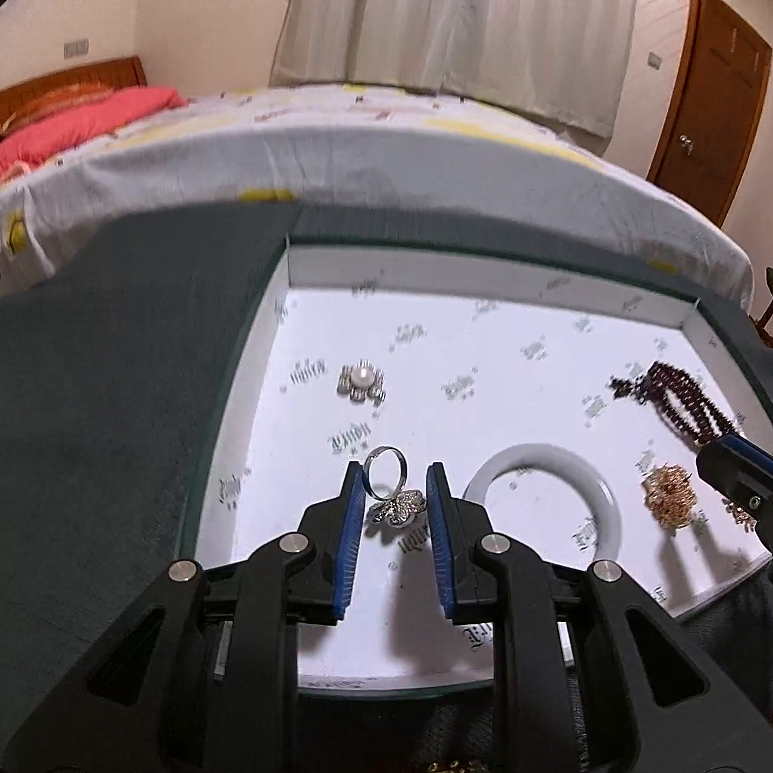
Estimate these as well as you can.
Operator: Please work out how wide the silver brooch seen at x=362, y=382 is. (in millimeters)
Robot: Close to 21 mm.
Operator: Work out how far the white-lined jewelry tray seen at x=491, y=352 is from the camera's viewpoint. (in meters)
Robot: It's roughly 0.195 m from the lens.
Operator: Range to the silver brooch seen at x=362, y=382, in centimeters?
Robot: Maybe 16.6 cm.
